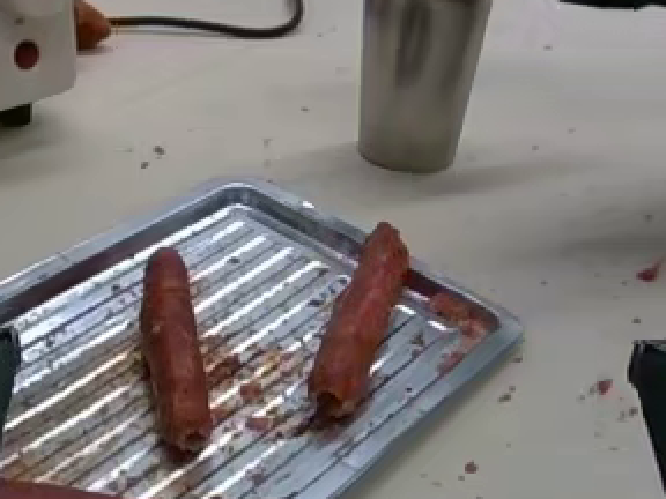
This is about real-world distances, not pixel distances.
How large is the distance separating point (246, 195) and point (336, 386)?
13.9 centimetres

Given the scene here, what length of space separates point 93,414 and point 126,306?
57 millimetres

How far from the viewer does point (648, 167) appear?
470mm

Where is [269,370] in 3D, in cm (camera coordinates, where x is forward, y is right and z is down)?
(29.2, -2.1, 4.0)

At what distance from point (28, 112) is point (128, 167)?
0.249 feet

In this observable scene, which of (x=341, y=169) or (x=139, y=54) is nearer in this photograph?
(x=341, y=169)

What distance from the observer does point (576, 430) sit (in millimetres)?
283

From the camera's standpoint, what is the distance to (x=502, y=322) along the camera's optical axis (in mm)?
321

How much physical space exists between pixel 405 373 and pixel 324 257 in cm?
7.5

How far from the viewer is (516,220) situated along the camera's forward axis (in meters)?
0.409

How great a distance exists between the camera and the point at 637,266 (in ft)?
1.238

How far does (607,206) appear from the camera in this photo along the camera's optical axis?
1.400 ft

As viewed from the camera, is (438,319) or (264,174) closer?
(438,319)

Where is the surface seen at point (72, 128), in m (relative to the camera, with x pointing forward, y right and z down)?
(0.458, -0.133, -0.062)

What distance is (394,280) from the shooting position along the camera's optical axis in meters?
0.324

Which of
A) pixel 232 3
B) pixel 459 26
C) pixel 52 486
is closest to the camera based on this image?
pixel 52 486

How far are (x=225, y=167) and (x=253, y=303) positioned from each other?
12.6 cm

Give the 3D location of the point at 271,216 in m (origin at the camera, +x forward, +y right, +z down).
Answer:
(0.380, -0.026, -0.014)

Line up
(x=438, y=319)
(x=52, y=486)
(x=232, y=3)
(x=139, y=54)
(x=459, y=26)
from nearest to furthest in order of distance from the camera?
(x=52, y=486) → (x=438, y=319) → (x=459, y=26) → (x=139, y=54) → (x=232, y=3)

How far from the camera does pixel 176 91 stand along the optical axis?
51.6cm

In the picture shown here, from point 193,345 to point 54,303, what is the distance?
6.3 centimetres

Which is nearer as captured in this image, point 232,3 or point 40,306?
point 40,306

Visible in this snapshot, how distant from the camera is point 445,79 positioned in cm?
42.8
